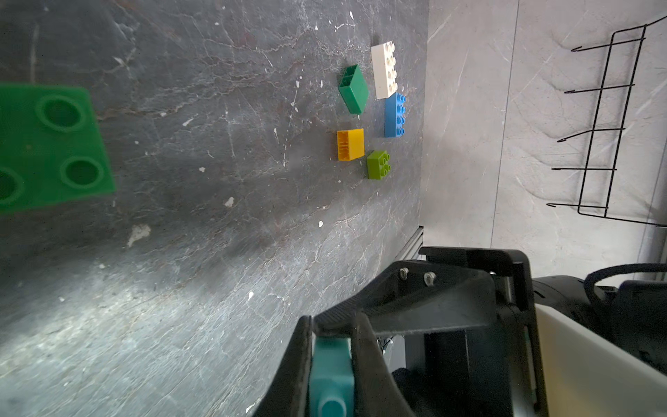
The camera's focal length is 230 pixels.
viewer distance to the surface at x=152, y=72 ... 11.7 cm
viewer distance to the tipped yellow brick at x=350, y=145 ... 26.1 cm
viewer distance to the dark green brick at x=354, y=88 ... 25.8 cm
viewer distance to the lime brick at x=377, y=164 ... 32.9 cm
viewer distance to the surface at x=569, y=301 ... 13.6 cm
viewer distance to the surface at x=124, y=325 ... 11.7 cm
